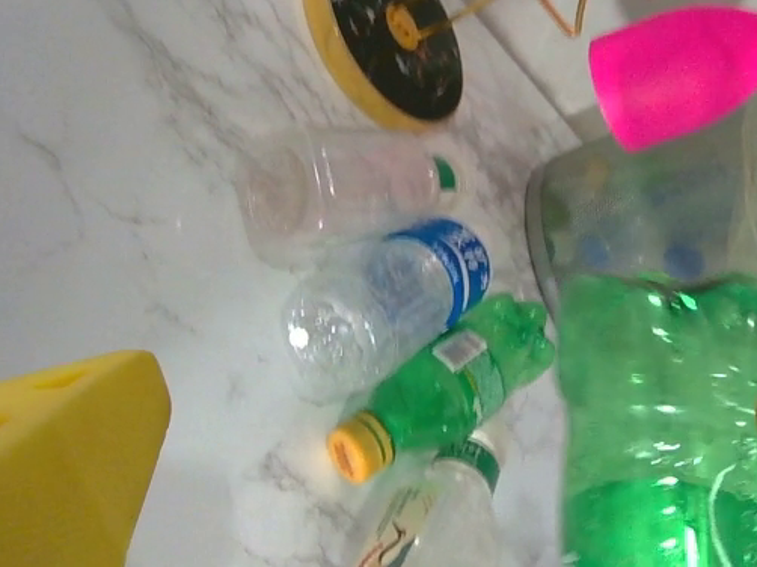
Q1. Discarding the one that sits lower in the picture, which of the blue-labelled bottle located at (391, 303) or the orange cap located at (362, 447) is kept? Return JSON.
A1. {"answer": "the blue-labelled bottle"}

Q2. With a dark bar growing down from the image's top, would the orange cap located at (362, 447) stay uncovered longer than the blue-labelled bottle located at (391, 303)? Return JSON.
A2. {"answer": "yes"}

